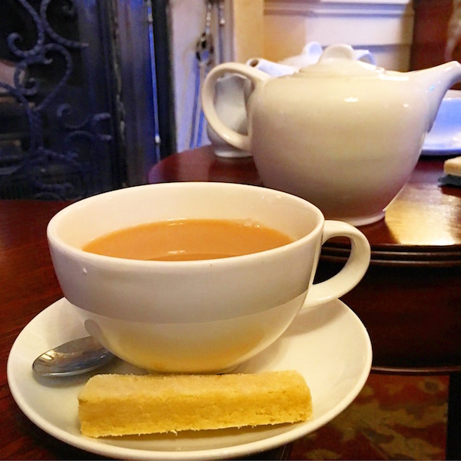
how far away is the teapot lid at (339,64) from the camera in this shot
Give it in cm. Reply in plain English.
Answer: From the lens, the teapot lid at (339,64) is about 50.9 centimetres away.
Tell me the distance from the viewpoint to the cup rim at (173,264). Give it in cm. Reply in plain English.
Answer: The cup rim at (173,264) lies at roughly 29.7 centimetres from the camera.
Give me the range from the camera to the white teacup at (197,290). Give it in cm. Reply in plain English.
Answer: The distance between the lens and the white teacup at (197,290) is 30.2 centimetres.
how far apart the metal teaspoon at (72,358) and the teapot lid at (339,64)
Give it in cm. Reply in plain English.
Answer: Straight-line distance, the metal teaspoon at (72,358) to the teapot lid at (339,64): 27.1 centimetres.
